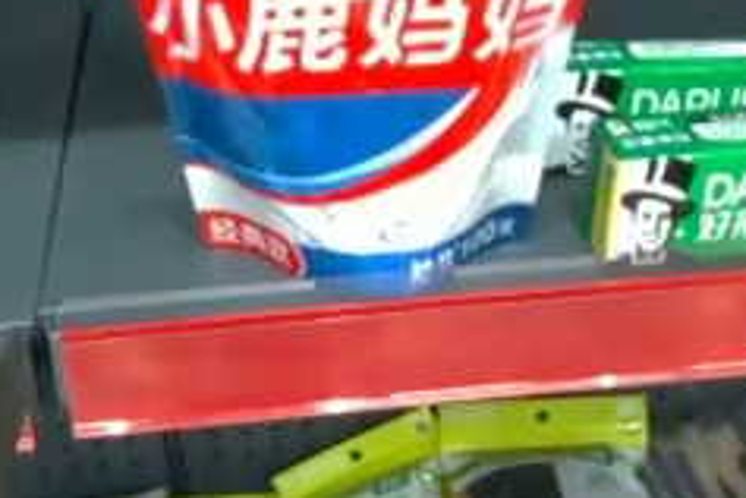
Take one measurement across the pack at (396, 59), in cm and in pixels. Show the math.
Real span ≈ 13.9 cm
Edge pixels: (152, 59), (565, 59)
Span in pixels = 565 - 152 = 413 px
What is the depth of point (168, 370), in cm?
39.8
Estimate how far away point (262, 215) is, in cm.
38.4
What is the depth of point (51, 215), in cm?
43.2
